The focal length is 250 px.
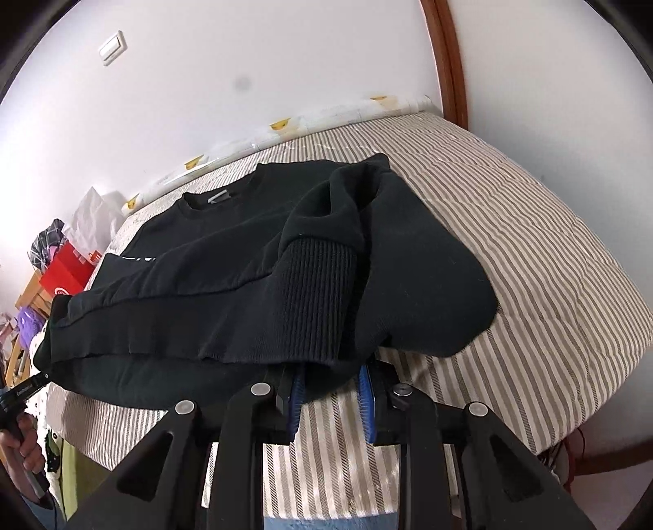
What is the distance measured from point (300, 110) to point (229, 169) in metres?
0.223

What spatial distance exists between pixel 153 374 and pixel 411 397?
0.640ft

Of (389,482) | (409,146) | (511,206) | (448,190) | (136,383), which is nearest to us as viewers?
(389,482)

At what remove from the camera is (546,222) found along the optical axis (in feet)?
0.617

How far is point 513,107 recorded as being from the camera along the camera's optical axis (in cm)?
32.3

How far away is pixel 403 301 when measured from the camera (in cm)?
10.1

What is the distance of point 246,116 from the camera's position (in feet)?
1.646

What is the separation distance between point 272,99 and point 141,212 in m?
0.452

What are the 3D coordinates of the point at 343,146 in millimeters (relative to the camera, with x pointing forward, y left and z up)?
(404, -21, 234)

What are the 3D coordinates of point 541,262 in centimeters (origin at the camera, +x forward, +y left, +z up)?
(16.3, -18.2, 1.5)

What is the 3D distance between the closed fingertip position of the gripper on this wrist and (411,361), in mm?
54

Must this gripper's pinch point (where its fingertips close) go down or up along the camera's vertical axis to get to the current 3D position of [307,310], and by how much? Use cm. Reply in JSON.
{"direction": "up", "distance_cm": 2.4}

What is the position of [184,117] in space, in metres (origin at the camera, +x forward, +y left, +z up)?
(0.466, 0.375, 0.414)

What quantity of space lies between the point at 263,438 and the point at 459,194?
0.922 feet

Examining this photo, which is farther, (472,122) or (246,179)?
(472,122)

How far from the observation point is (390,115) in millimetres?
487

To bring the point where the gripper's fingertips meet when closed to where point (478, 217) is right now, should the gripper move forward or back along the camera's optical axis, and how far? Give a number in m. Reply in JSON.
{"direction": "forward", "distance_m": 0.086}

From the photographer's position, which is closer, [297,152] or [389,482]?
[389,482]

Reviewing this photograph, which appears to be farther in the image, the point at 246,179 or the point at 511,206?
the point at 246,179

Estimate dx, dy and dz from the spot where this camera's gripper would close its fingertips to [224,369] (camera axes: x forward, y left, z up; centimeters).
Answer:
(3.1, 7.7, -2.8)

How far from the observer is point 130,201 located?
0.545 m

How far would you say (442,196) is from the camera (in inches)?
9.73

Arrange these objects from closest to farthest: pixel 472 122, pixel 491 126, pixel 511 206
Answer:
pixel 511 206, pixel 491 126, pixel 472 122

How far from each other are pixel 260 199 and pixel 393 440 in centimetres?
31.2

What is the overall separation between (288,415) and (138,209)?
2.506ft

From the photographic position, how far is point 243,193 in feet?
1.076

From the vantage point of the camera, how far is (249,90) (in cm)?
45.8
